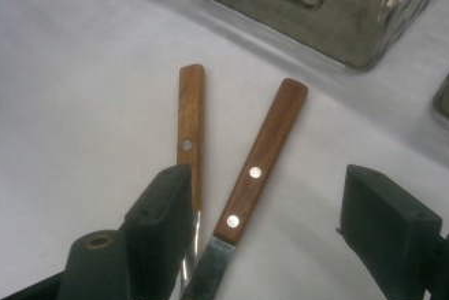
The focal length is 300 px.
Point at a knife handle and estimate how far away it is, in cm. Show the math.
Position in the image: (292, 92)
Edges: (248, 155), (273, 166)
Apparent span = sqrt((273 - 248)^2 + (166 - 155)^2) = 27 px
Physical span ≈ 1.4 cm
Depth = focal length * physical span / apparent span = 300 * 1.4 / 27 = 15.6 cm
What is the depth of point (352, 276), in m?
0.14
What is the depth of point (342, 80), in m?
0.18
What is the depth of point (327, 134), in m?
0.17
